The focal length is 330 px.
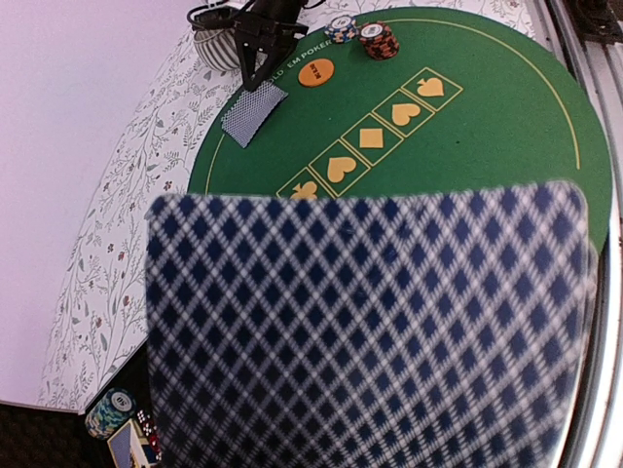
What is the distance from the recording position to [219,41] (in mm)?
425

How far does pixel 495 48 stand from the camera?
0.30 metres

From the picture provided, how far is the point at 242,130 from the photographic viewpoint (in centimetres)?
40.1

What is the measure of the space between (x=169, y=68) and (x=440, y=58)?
21.38 inches

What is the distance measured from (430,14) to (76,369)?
73.2 cm

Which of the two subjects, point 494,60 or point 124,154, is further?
point 124,154

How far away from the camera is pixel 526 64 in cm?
27.8

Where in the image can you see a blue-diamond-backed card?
[370,332]

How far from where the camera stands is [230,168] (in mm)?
394

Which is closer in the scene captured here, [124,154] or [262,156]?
[262,156]

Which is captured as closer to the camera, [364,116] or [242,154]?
[364,116]

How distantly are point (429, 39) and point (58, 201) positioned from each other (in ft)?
2.11

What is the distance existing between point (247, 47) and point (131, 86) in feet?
1.25

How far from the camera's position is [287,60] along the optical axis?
0.43m

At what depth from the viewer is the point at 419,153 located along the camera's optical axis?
29.7 cm

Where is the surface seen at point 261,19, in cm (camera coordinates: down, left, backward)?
(-22.4, 5.1, -30.5)

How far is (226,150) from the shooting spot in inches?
16.17

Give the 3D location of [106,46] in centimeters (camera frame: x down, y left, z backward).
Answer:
(-36.4, 40.3, -50.7)
